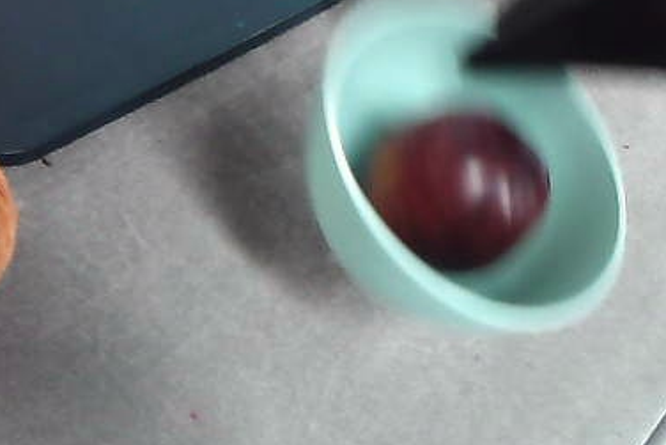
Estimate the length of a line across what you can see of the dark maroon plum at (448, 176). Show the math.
Real size ≈ 5.8 cm
Endpoints: (403, 131), (514, 242)
Apparent size = √((514 − 403)² + (242 − 131)²) = 157 px
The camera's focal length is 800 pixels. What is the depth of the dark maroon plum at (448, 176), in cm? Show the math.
Distance = focal length × real size ÷ apparent size = 800 × 5.8 ÷ 157 = 29.6 cm
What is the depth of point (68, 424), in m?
0.275
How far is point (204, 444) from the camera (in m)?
0.292
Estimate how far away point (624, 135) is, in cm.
44.6
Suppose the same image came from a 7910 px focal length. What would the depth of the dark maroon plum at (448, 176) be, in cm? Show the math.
Distance = focal length × real size ÷ apparent size = 7910 × 5.8 ÷ 157 = 292.2 cm
